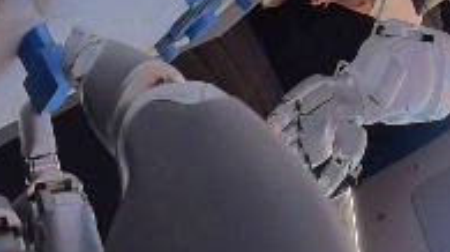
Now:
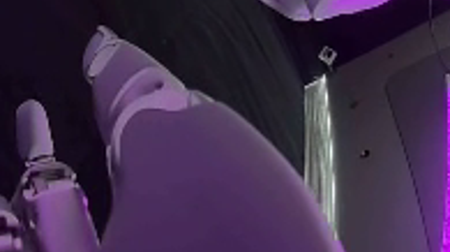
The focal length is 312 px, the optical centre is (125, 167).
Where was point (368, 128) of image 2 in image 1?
[396, 241]
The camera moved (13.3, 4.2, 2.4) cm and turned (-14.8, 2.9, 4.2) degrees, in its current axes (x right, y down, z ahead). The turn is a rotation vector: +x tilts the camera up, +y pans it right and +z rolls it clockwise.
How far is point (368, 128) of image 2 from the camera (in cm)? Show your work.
Match in image 1: (396, 241)
Lens distortion: too large to triangulate
Estimated depth ≈ 181.0 cm
